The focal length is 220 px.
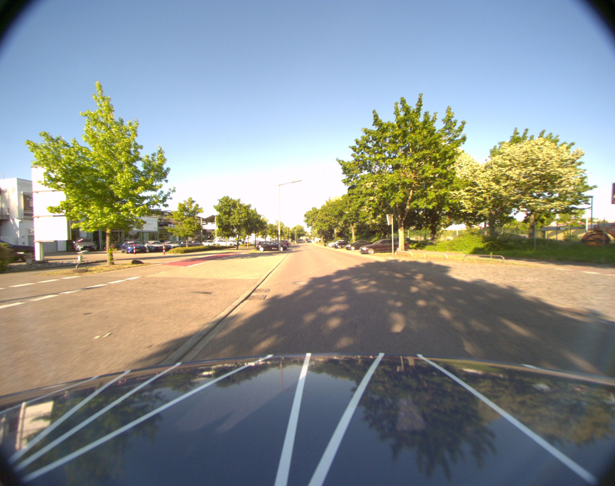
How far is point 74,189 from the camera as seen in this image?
950cm

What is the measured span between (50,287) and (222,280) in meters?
5.45

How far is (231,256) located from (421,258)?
16306 mm

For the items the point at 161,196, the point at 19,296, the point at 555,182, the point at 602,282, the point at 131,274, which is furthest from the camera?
the point at 555,182

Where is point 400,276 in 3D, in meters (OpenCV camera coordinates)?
(4.17, 1.40, 9.84)

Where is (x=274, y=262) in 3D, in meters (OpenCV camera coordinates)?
(-2.48, 1.26, 15.63)

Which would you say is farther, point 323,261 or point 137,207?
point 323,261

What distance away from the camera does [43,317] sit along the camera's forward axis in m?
4.59

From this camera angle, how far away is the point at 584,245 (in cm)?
1479

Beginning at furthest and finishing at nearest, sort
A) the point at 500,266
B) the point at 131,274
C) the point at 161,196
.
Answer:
the point at 161,196 > the point at 500,266 > the point at 131,274

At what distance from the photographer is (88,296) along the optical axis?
6.16 m

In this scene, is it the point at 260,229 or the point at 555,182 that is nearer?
the point at 555,182

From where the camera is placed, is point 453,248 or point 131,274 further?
point 453,248

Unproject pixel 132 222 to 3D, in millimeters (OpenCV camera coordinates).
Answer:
(-9165, -1196, 11222)

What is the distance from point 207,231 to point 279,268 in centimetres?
5585

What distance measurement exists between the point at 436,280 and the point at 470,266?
4.38 metres

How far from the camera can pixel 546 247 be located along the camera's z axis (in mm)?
16779

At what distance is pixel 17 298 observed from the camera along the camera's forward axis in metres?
5.95

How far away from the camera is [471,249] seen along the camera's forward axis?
18091 millimetres

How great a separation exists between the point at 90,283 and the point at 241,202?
84.1ft

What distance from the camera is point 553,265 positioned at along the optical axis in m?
10.7

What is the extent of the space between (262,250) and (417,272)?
892 inches

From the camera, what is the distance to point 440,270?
35.9 ft
